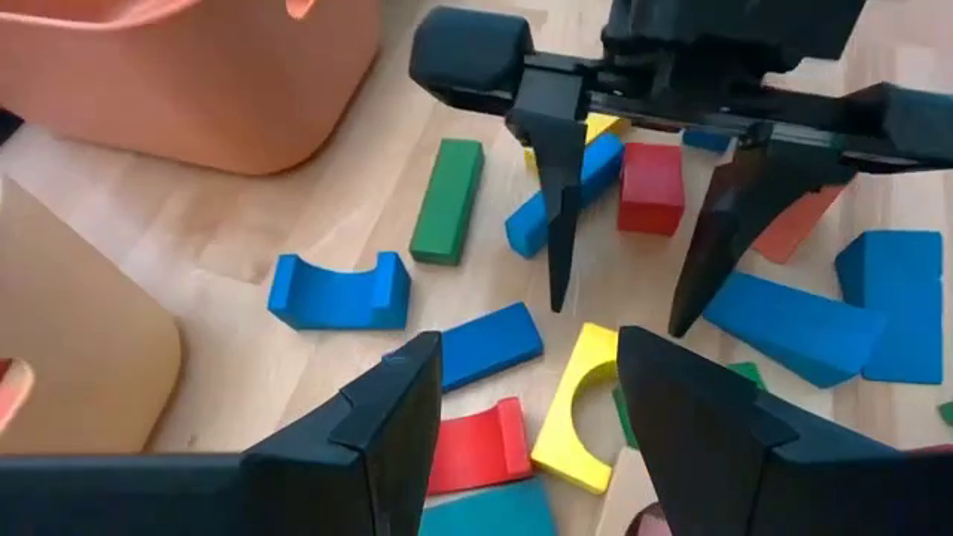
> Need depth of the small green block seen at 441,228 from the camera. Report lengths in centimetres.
It's about 24.9 centimetres away.
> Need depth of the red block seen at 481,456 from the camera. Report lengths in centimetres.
It's about 20.0 centimetres away.
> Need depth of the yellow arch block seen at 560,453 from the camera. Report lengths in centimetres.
It's about 17.9 centimetres away.
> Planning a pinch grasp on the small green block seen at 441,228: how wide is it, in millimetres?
Best guess: 25 millimetres.
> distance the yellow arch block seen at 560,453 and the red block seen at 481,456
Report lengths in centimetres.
I get 3.7 centimetres.
